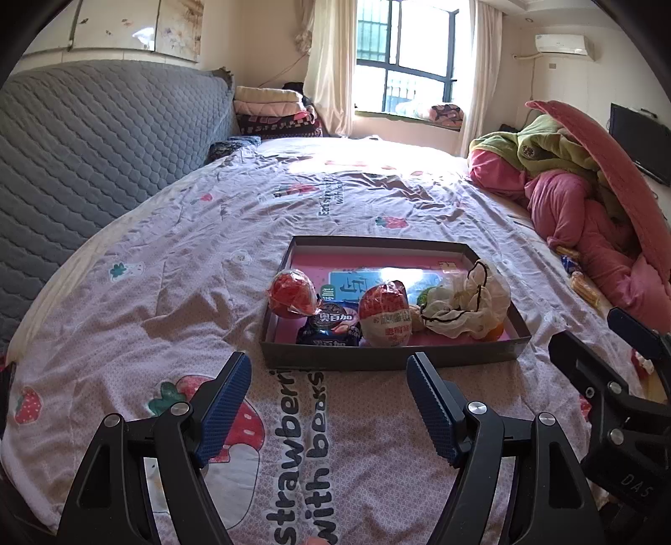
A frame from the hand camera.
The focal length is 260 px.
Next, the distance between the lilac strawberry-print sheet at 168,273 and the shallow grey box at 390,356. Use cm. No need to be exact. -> approx 34 centimeters
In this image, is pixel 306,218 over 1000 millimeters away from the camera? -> No.
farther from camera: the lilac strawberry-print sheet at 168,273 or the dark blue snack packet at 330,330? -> The farther one is the lilac strawberry-print sheet.
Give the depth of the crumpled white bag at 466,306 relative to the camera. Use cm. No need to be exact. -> I'd say 24 centimeters.
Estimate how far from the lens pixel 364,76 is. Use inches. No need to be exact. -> Somewhere near 98 inches.
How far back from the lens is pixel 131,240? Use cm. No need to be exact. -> Pixel 131,240 sits about 41 centimeters away.
